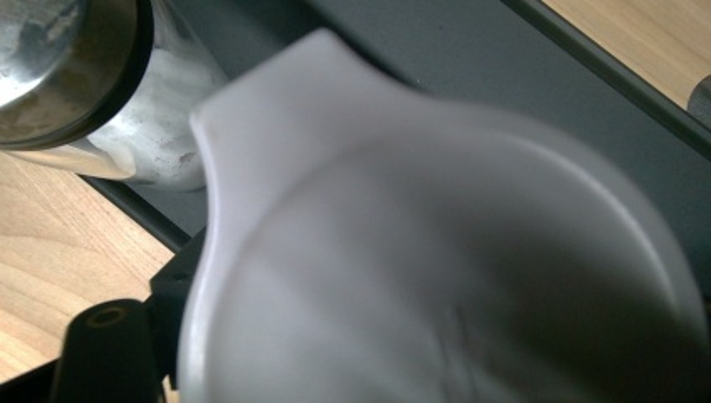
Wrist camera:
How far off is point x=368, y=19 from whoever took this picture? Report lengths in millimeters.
The depth is 227 mm.

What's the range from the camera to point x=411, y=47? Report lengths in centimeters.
Close to 22.8 cm.

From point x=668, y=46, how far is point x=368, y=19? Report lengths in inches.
Just about 7.5 in.

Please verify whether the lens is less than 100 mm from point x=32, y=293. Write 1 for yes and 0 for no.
0

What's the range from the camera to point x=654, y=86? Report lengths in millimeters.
I'd estimate 226 mm.

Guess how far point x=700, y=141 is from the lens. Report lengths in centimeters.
Point x=700, y=141 sits about 22.7 cm away.

